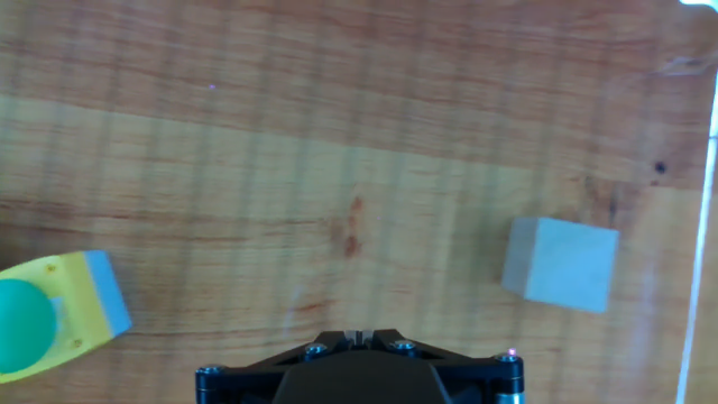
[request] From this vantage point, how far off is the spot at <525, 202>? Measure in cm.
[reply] About 42.7 cm
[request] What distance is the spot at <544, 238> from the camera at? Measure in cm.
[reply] About 36.5 cm
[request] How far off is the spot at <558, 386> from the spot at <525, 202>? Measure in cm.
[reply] About 15.6 cm
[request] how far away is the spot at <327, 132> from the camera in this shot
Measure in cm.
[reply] About 42.2 cm
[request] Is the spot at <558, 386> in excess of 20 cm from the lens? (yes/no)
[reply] Yes
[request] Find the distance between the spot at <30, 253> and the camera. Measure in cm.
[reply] About 41.3 cm
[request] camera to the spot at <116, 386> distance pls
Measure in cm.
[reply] About 41.2 cm
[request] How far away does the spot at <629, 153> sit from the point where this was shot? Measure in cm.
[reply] About 42.9 cm
